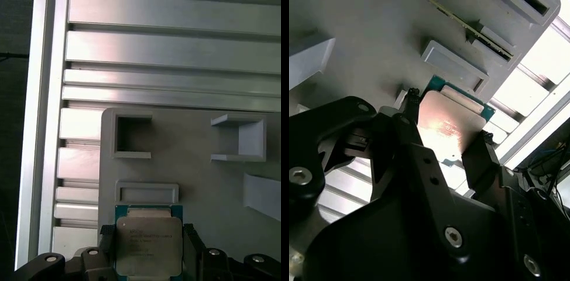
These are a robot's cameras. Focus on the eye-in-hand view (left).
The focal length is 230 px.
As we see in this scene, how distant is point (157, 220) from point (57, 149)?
0.133 meters

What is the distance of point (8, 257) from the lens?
1.043 m

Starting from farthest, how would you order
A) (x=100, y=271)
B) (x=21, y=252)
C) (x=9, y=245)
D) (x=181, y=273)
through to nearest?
(x=9, y=245)
(x=21, y=252)
(x=181, y=273)
(x=100, y=271)

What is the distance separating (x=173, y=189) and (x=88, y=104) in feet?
0.390

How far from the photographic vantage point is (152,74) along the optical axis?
0.237m

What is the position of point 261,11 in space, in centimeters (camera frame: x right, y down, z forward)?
(12.4, -13.4, 24.2)

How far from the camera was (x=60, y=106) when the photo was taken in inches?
9.24

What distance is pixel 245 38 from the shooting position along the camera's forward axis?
24.5 cm

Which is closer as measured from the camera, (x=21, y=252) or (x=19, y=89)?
(x=21, y=252)

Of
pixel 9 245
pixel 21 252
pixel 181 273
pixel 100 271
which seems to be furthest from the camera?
pixel 9 245

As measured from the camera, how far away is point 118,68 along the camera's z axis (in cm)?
23.9

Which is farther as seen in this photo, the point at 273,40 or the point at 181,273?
the point at 273,40

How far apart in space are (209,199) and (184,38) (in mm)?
163

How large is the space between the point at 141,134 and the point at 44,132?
0.099m

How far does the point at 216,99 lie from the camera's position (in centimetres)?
23.7

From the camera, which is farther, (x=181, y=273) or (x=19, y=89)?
(x=19, y=89)

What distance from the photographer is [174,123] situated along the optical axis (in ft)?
0.751

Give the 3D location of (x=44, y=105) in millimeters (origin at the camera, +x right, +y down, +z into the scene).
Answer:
(-99, -36, 235)

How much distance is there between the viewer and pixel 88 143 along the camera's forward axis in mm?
236

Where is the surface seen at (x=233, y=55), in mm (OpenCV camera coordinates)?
(95, -86, 239)

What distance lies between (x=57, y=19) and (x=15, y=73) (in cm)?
100.5

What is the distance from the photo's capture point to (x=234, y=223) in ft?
0.742

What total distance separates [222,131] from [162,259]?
0.444ft
